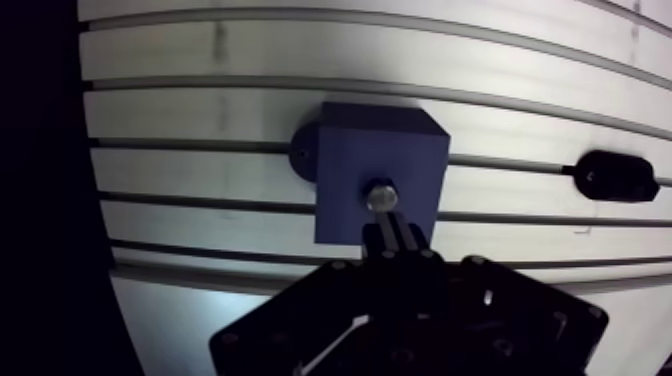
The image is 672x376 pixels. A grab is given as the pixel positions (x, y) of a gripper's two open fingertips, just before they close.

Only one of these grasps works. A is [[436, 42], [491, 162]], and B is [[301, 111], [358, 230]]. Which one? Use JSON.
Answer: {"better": "B", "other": "misses"}

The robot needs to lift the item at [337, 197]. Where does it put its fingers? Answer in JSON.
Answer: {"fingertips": [[358, 100], [368, 231]]}

